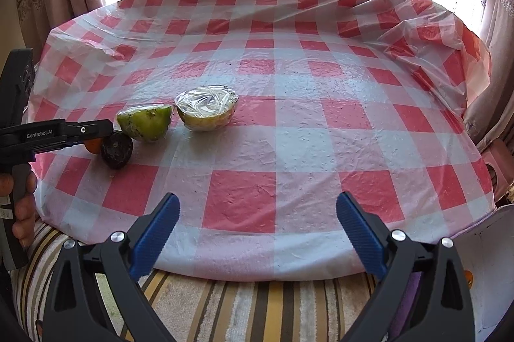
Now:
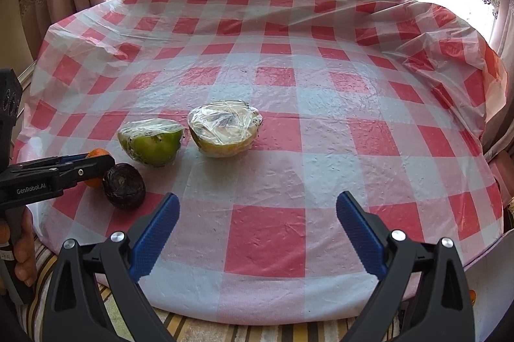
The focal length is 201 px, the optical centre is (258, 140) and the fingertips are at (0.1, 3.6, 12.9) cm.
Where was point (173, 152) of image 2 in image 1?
[164, 127]
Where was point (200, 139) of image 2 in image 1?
[184, 114]
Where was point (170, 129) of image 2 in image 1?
[162, 107]
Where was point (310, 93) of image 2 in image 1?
[287, 79]
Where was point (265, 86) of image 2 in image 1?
[246, 75]
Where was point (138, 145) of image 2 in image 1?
[136, 120]
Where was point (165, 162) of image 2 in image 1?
[157, 136]
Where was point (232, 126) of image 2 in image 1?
[212, 103]
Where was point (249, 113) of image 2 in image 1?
[227, 94]
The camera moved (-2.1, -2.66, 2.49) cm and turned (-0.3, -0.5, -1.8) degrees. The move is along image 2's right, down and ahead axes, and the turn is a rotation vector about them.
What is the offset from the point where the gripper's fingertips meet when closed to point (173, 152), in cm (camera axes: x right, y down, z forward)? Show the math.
Match in image 1: (164, 127)
Lens distortion: too large to triangulate
Estimated depth ≈ 16.4 cm
Right of the camera ≈ -7.5 cm
Down from the camera ≈ 1.1 cm
Offset = (right, down, depth) − fingertips = (-7.5, 1.1, 16.4) − (0.1, 3.6, 12.9) = (-7.6, -2.5, 3.5) cm
Between the fingers? no
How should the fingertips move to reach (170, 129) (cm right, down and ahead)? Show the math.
Match in image 1: (162, 107)
Lens distortion: too large to triangulate
Estimated depth ≈ 16.0 cm
Right of the camera ≈ -7.5 cm
Down from the camera ≈ -0.9 cm
Offset = (right, down, depth) − fingertips = (-7.5, -0.9, 16.0) − (0.1, 3.6, 12.9) = (-7.6, -4.5, 3.1) cm
Between the fingers? no
